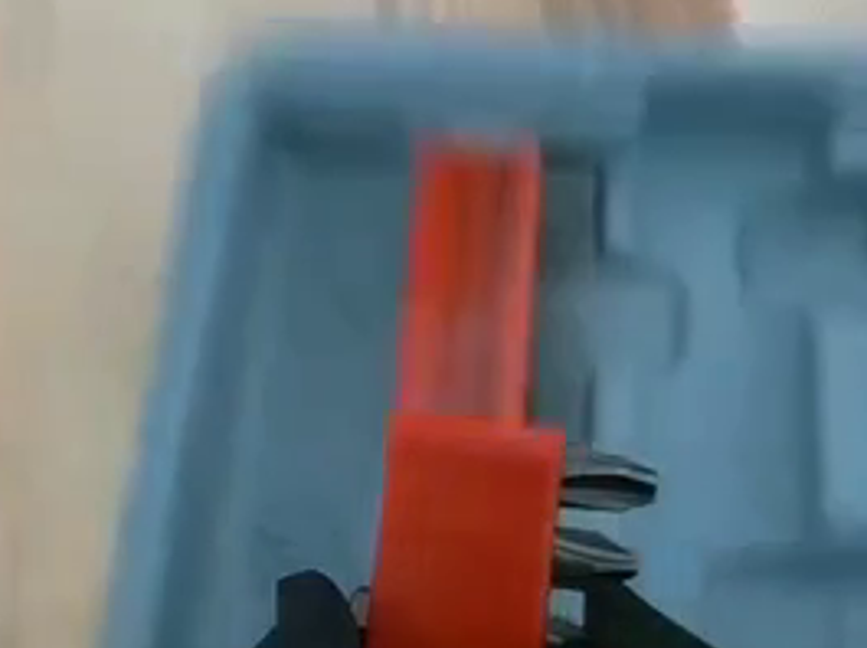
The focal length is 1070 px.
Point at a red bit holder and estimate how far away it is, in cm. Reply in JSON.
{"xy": [459, 603], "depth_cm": 9.7}
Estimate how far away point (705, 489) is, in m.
0.140
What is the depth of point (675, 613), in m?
0.135
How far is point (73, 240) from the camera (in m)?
0.172
